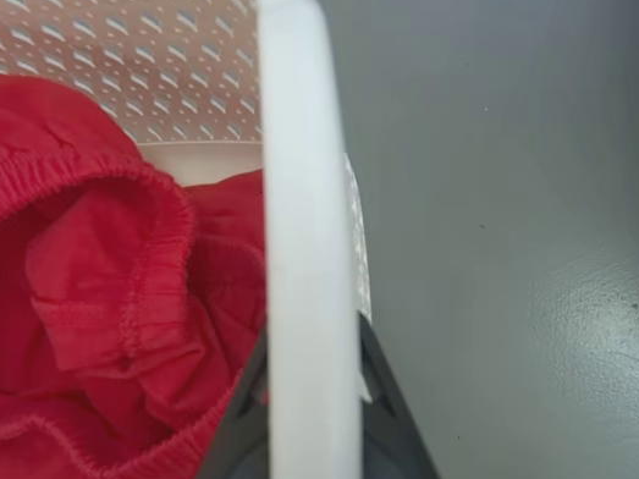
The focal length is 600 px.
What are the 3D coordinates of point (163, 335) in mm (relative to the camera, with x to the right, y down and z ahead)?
(-42, 26, 158)

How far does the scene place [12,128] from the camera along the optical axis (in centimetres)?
15.7

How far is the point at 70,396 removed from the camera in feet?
0.551

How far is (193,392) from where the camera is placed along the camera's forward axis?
0.158 metres

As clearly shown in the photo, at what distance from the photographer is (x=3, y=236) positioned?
158 millimetres

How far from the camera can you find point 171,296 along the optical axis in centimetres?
16.1

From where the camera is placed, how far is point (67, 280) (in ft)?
0.509

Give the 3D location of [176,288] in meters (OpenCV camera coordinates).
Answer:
(-0.039, 0.014, 0.162)

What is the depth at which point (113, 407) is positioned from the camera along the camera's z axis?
0.164m

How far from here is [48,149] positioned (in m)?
0.156

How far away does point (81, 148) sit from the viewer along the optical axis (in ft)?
0.529

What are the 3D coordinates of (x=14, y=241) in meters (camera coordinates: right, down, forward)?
(-0.084, 0.000, 0.160)
